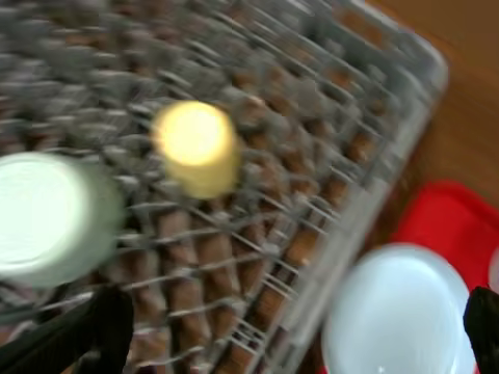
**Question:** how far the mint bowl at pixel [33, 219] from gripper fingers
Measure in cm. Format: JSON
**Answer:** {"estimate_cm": 25.3}

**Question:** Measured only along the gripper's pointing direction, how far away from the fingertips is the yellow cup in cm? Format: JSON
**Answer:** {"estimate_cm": 19.0}

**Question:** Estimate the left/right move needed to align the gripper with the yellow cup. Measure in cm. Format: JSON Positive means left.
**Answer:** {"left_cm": 8.3}

